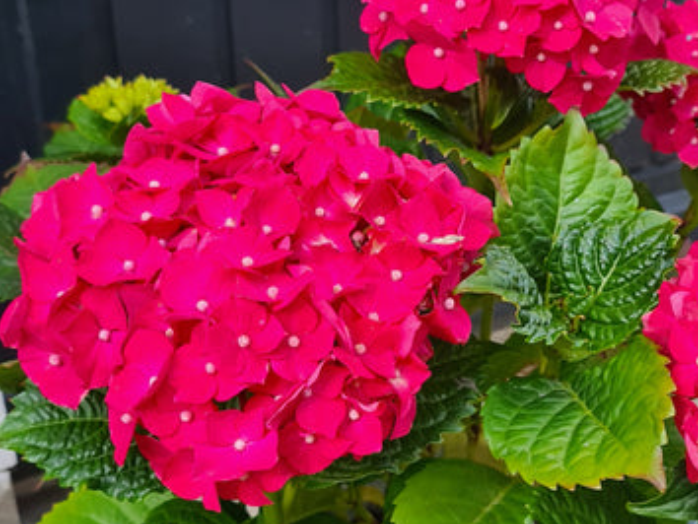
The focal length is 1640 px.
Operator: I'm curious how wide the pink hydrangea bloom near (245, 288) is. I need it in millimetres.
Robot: It measures about 193 millimetres.
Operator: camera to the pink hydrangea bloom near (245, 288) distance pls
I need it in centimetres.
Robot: 61.5 centimetres, roughly.
